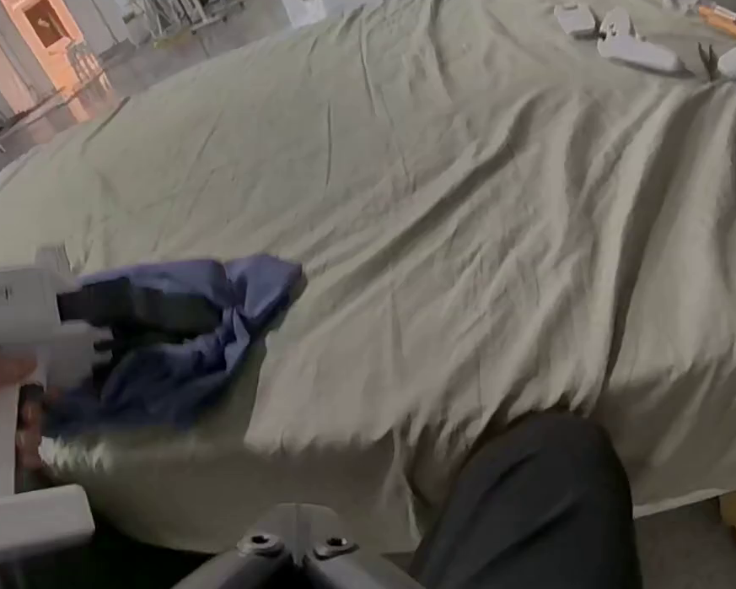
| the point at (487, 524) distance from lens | 0.20 m |
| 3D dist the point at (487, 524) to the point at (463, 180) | 0.30 m |
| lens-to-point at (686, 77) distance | 0.44 m |
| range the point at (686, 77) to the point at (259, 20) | 4.47 m |
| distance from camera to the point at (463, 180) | 0.42 m |
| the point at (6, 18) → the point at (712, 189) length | 8.09 m |
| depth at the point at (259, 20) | 3.99 m |
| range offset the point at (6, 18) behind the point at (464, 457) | 4.57 m |
